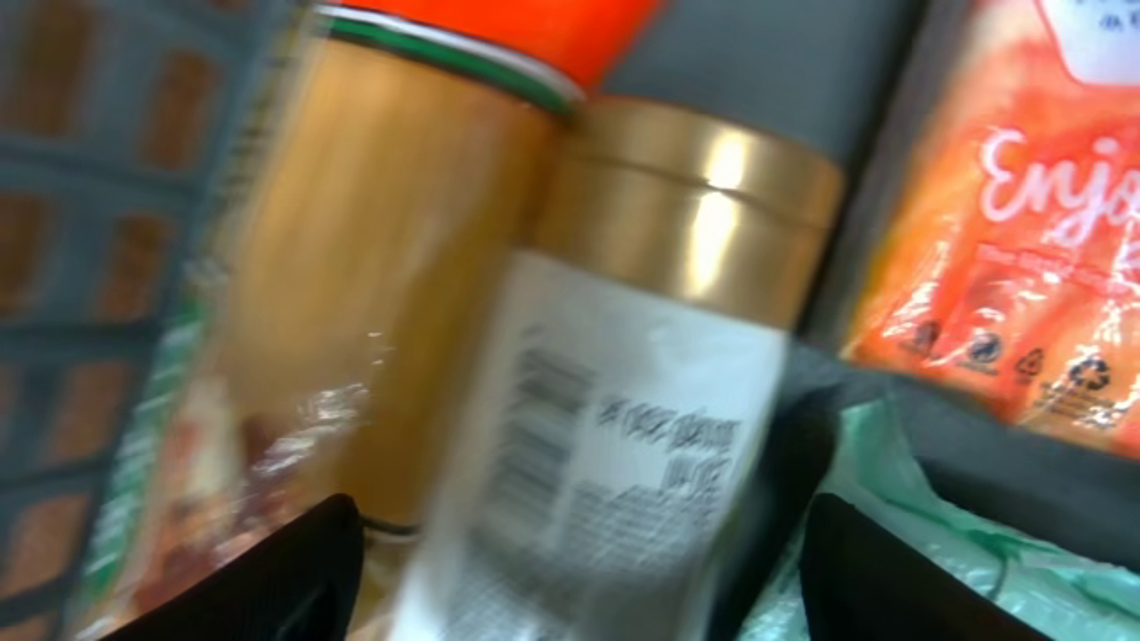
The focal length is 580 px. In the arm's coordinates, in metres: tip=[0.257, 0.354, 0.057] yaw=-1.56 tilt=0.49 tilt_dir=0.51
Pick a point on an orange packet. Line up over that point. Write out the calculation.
Orange packet: pixel (1014, 196)
Where the gripper would land: (566, 527)
Error right in the picture ≈ 0.065 m
Error up in the picture ≈ 0.052 m
Picture right, in the arm's axes = (cos(yaw), sin(yaw)) = (cos(-1.56), sin(-1.56)) = (0.011, -1.000)
Picture up, in the arm's axes = (-sin(yaw), cos(yaw)) = (1.000, 0.011)
Move = error right × picture right + error up × picture up = 0.065 × (0.011, -1.000) + 0.052 × (1.000, 0.011) = (0.053, -0.064) m
Goal = tip + move = (0.257, 0.354) + (0.053, -0.064) = (0.310, 0.290) m
Length of the move = √(0.053² + (-0.064)²) = 0.083 m
Lined up to begin with (within 0.02 m)? 0.083 ≥ 0.02, so no
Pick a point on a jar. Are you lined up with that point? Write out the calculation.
Jar: pixel (626, 357)
Where the gripper would land: (566, 527)
Error right in the picture ≈ 0.011 m
Error up in the picture ≈ 0.029 m
Picture right, in the arm's axes = (cos(yaw), sin(yaw)) = (cos(-1.56), sin(-1.56)) = (0.011, -1.000)
Picture up, in the arm's axes = (-sin(yaw), cos(yaw)) = (1.000, 0.011)
Move = error right × picture right + error up × picture up = 0.011 × (0.011, -1.000) + 0.029 × (1.000, 0.011) = (0.029, -0.011) m
Goal = tip + move = (0.257, 0.354) + (0.029, -0.011) = (0.286, 0.343) m
Length of the move = √(0.029² + (-0.011)²) = 0.031 m
Lined up (within 0.02 m)? 0.031 ≥ 0.02, so no
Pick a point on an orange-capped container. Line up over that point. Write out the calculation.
Orange-capped container: pixel (481, 29)
Where the gripper would land: (566, 527)
Error right in the picture ≈ -0.014 m
Error up in the picture ≈ 0.080 m
Picture right, in the arm's axes = (cos(yaw), sin(yaw)) = (cos(-1.56), sin(-1.56)) = (0.011, -1.000)
Picture up, in the arm's axes = (-sin(yaw), cos(yaw)) = (1.000, 0.011)
Move = error right × picture right + error up × picture up = -0.014 × (0.011, -1.000) + 0.080 × (1.000, 0.011) = (0.080, 0.015) m
Goal = tip + move = (0.257, 0.354) + (0.080, 0.015) = (0.337, 0.369) m
Length of the move = √(0.080² + 0.015²) = 0.081 m
Lined up to begin with (within 0.02 m)? 0.081 ≥ 0.02, so no
